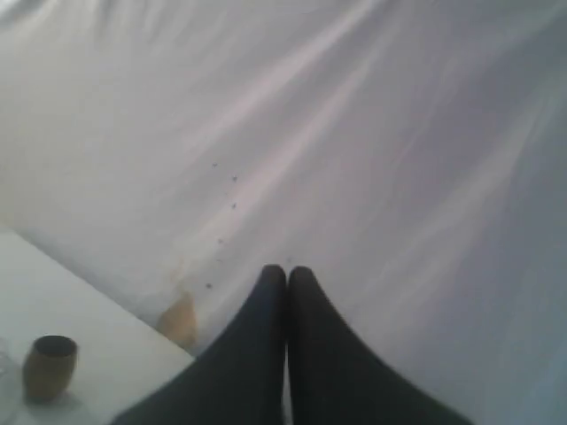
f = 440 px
(1) Where along the depth axis is the point at x=43, y=344, counting from the camera?
A: 679 mm B: 1114 mm
Solution: A
(2) What's the length of the vector from the point at x=35, y=220 to the wooden cup @ x=50, y=366?
A: 696 mm B: 1434 mm
Solution: A
(3) What's the spatial distance between the point at x=43, y=344 and the point at x=153, y=15?
A: 676 mm B: 2811 mm C: 5734 mm D: 1378 mm
Solution: A
(4) How far would I have to move to get from the point at x=41, y=179 to the point at x=457, y=290 in a straight line?
A: 1078 mm B: 3733 mm C: 1631 mm D: 2468 mm
Solution: A
(5) Give me the depth of the wooden cup @ x=50, y=366.
A: 649 mm B: 1132 mm
Solution: A
(6) How far is the point at x=153, y=15 from me, looking through this camera?
A: 511 mm B: 277 mm C: 150 mm D: 945 mm
Solution: D
